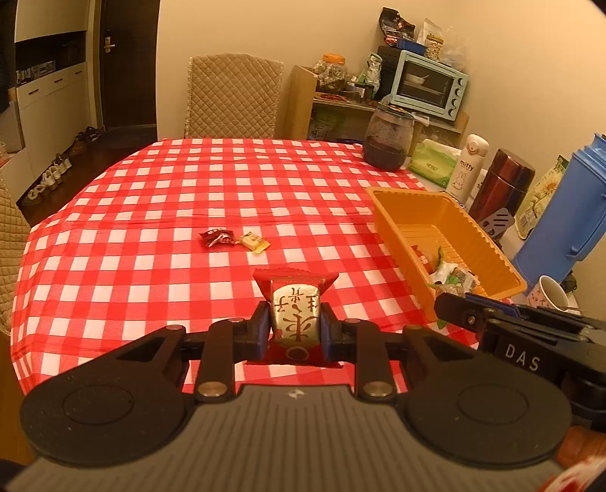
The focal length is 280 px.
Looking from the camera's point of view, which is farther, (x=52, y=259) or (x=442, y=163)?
(x=442, y=163)

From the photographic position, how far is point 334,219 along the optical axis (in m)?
0.50

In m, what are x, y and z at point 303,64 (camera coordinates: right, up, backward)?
(0.046, 0.917, -1.281)

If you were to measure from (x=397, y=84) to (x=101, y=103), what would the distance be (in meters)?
3.00

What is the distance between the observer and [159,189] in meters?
0.50

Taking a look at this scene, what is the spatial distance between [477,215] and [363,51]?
3.933 ft

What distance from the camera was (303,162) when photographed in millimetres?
655

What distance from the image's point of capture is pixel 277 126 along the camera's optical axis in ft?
4.83

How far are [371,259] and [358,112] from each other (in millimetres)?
1311

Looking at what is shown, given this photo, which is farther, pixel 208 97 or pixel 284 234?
pixel 208 97

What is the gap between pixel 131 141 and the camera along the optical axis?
234.1 cm

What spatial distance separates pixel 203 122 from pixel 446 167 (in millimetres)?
1024

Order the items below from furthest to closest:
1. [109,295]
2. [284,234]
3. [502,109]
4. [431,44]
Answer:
1. [431,44]
2. [502,109]
3. [284,234]
4. [109,295]

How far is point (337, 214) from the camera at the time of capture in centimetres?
51.5

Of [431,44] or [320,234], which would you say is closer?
[320,234]

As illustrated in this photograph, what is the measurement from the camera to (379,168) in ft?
2.33

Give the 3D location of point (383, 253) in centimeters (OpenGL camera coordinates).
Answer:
(14.6, -2.3, -45.3)

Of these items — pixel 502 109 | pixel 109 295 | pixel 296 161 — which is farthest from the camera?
pixel 502 109

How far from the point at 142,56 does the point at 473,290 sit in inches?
126.47

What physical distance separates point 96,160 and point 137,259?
2.39 meters

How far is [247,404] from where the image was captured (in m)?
0.06

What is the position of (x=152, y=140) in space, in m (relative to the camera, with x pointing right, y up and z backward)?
(-1.372, 0.946, -2.367)

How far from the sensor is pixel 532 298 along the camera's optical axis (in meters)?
0.36
